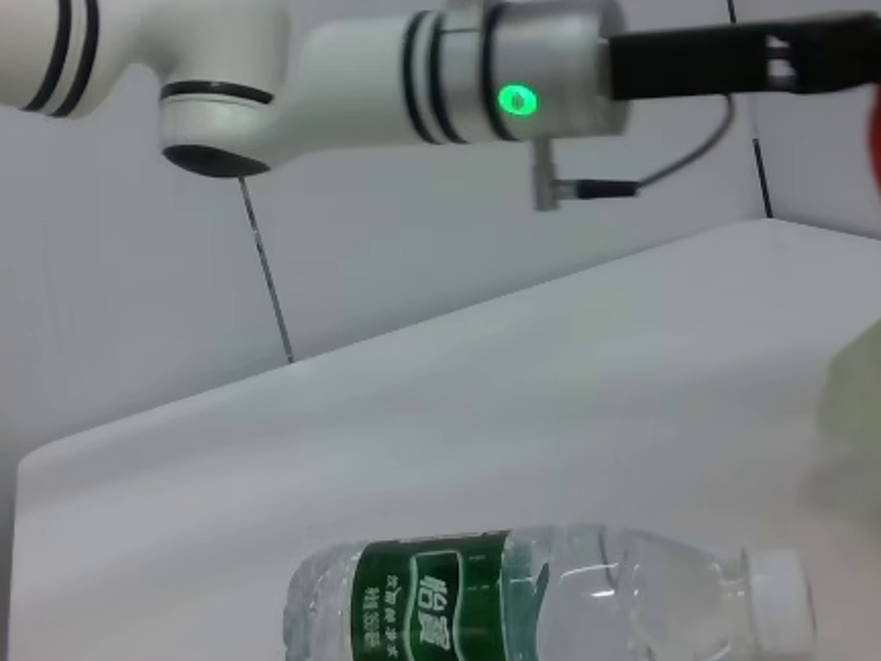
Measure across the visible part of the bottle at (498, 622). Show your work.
Real size ≈ 17.5 cm
Endpoints: (284, 634), (809, 607)
Size in pixels = √((809 - 284)² + (634 - 607)²) = 526 px
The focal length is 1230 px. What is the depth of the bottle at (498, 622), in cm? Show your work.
Depth = focal length × real size / size in pixels = 1230 × 17.5 / 526 = 40.9 cm
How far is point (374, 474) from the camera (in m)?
0.661
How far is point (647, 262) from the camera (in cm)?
95.4
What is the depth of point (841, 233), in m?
0.909
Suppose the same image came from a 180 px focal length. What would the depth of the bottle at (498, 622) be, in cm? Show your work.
Depth = focal length × real size / size in pixels = 180 × 17.5 / 526 = 6.0 cm
